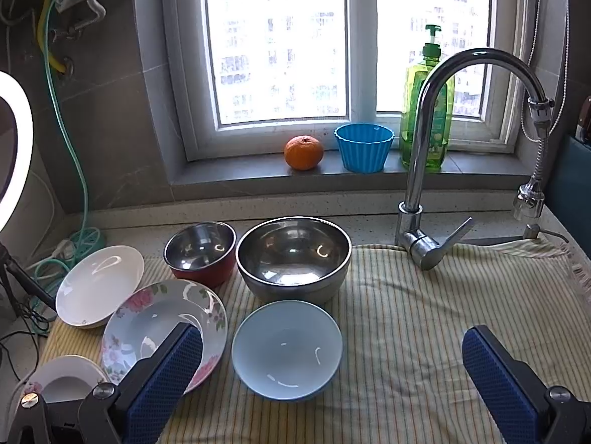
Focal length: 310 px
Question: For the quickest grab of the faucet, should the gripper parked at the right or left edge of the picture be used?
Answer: Right.

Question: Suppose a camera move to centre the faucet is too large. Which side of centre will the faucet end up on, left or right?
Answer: Left.

